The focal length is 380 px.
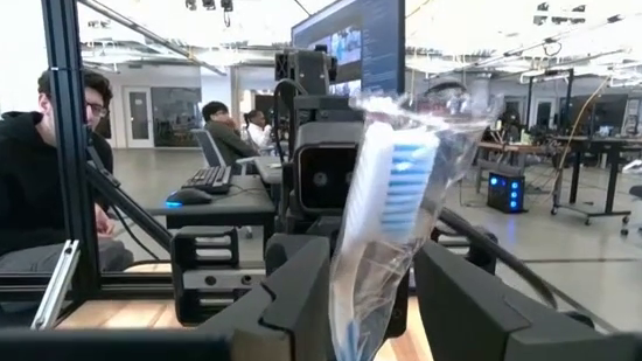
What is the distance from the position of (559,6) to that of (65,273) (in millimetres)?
6231

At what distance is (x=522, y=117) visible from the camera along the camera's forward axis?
5.28 m

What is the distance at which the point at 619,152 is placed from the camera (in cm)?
420.5

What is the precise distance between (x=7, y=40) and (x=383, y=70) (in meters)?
4.44

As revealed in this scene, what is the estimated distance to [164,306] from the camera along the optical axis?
2.102 feet

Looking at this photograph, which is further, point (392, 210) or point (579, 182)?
point (579, 182)

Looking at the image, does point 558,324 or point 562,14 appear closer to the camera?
point 558,324

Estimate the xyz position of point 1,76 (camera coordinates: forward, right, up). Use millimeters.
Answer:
(3894, -3170, 1031)

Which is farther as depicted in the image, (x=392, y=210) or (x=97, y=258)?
(x=97, y=258)

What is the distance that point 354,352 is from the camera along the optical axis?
12.4 centimetres

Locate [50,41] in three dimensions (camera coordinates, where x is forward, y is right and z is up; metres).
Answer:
(0.591, -0.409, 0.210)

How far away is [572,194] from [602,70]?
1.80 metres

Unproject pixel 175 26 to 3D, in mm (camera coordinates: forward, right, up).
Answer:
(5108, -1914, 2035)

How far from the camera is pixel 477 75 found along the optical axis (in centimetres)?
531.3

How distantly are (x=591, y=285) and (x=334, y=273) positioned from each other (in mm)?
3378

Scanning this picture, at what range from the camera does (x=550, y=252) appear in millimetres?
3368

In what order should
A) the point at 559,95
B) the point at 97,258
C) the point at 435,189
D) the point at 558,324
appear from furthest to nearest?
1. the point at 559,95
2. the point at 97,258
3. the point at 435,189
4. the point at 558,324

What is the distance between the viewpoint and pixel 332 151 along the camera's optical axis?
222 mm

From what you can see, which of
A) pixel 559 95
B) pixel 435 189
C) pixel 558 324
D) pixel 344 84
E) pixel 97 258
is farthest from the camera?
pixel 559 95

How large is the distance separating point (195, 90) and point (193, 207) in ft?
15.57

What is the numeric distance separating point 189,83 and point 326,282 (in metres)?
5.75

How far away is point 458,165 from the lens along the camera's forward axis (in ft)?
0.28

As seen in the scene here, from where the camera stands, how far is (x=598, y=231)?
3941 millimetres
